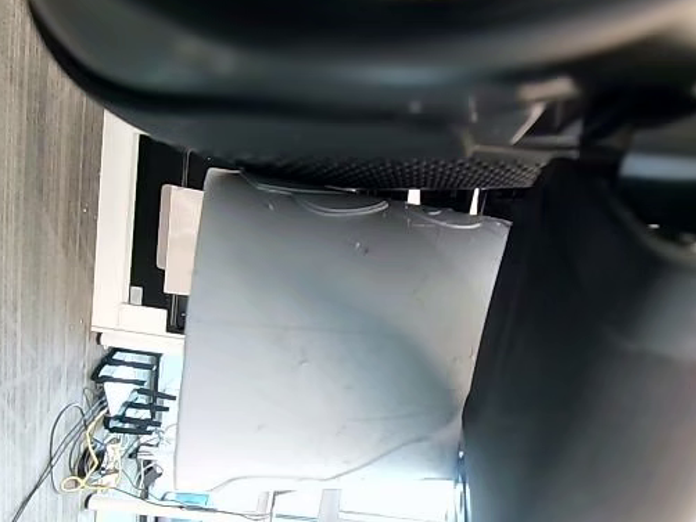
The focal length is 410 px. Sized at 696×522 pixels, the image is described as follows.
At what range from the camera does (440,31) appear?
0.043m

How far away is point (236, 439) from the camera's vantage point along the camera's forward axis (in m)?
0.073

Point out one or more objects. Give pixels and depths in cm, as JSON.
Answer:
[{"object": "cup", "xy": [332, 341], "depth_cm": 7.6}]

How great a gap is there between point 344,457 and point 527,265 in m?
0.047

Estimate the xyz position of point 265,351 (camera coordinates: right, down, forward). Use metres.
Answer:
(-0.015, 0.016, 0.075)

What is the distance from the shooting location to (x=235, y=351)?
75 mm

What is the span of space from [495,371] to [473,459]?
0.017 meters

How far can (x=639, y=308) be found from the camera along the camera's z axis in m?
0.038

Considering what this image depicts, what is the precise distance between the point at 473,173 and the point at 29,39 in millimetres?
1331

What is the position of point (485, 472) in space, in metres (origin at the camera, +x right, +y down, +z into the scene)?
(0.021, 0.033, 0.060)

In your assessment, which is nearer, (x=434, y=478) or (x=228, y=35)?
(x=228, y=35)

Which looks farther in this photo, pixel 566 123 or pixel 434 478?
pixel 434 478

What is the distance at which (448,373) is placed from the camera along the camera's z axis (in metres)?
0.076

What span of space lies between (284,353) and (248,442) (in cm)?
1.7

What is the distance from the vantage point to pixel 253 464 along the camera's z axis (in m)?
0.072

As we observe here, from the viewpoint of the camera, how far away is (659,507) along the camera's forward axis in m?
0.044

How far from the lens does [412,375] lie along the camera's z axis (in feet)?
0.247
